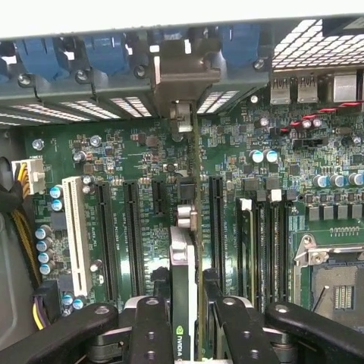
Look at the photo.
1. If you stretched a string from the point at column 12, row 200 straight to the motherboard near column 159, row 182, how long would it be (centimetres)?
9.1 cm.
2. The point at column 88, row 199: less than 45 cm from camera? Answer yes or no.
Yes.
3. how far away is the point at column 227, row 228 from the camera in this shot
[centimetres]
22.1 cm.
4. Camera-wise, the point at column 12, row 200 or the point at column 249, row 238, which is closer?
The point at column 12, row 200.
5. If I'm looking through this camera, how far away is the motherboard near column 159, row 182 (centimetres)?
20.8 cm.
